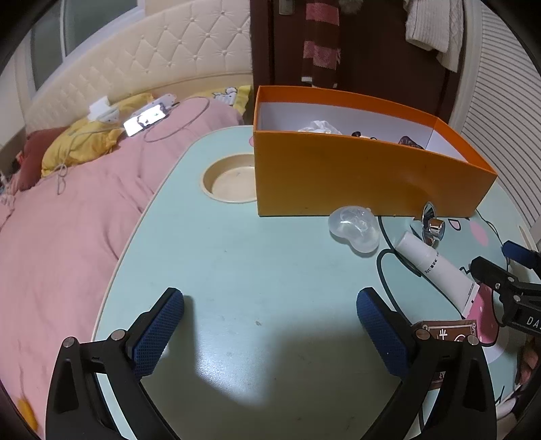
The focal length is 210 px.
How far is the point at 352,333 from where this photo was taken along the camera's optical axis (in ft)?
0.318

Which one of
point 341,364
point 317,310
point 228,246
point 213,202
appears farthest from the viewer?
point 213,202

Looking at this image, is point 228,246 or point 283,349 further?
point 228,246

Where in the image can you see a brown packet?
[450,333]

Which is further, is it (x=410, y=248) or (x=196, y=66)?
(x=196, y=66)

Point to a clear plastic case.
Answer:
(355, 230)

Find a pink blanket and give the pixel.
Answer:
(68,220)

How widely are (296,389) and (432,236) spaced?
13.8 centimetres

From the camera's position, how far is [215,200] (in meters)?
0.165

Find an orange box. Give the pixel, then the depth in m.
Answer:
(355,176), 0.124 m

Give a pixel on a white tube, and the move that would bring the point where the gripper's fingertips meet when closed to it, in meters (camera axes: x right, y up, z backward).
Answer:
(436, 267), offset (0.113, 0.009, 0.024)

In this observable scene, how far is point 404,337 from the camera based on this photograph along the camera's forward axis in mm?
60

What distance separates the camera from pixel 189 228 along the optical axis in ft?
0.479

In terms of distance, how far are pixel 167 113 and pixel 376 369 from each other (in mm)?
780

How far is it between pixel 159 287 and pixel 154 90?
2.832ft

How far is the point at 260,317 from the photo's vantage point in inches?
4.13

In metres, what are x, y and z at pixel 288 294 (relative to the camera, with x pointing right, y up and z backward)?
(0.010, -0.037, -0.114)

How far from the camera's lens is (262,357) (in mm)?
91

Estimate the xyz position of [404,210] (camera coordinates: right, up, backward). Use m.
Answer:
(0.112, 0.017, -0.147)

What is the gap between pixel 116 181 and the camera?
1.135 ft

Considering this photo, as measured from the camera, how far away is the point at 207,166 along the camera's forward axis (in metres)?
0.196

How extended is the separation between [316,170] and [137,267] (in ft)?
0.449
